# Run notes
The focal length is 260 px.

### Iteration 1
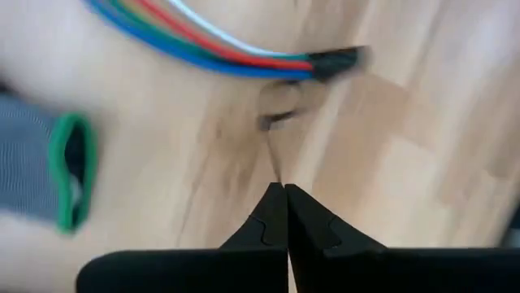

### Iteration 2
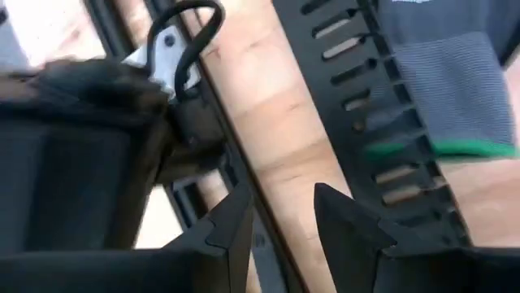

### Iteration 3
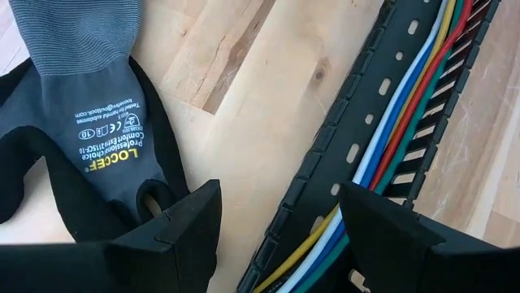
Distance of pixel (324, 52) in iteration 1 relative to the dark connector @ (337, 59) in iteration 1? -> 0.4in.
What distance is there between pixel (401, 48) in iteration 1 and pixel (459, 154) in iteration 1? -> 3.9in.
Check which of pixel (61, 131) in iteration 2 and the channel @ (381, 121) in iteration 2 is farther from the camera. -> The channel @ (381, 121) in iteration 2.
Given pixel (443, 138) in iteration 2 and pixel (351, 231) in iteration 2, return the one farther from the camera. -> Pixel (443, 138) in iteration 2.
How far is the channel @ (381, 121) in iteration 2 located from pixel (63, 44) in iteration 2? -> 11.9in.
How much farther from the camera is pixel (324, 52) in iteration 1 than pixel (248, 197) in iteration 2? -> 3.4in.
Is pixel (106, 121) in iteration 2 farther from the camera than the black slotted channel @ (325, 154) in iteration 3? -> No.
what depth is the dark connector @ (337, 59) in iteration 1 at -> 6.7in.
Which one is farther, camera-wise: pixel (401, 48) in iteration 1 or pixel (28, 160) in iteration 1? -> Pixel (401, 48) in iteration 1.
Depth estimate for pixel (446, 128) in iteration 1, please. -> 8.1in.
